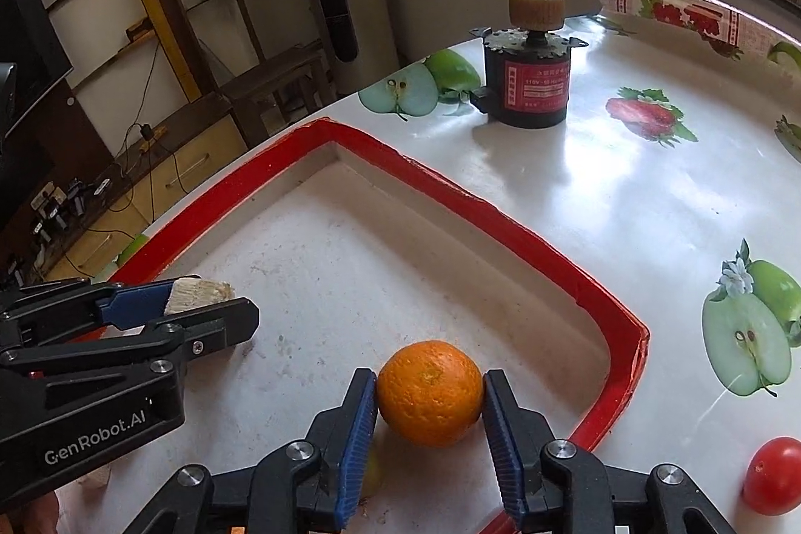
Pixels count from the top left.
Roughly how far is the orange located at (430, 392) from the black motor located at (528, 76) in the actual scene? Answer: 0.192 m.
How far back from the lens is the black motor? Answer: 0.196 m.
To pick up the orange, how wide is it across? Answer: 0.033 m.
How far are the red-rimmed tray located at (476, 206) and the block located at (202, 290) from each other? Answer: 0.124 m.
